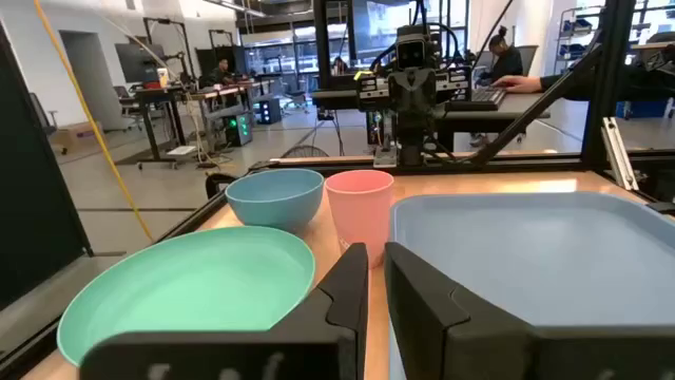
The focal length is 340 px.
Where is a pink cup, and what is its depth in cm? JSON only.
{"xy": [366, 221], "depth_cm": 40.1}
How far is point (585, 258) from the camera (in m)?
0.406
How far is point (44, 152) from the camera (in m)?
2.009
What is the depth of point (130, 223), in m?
2.682
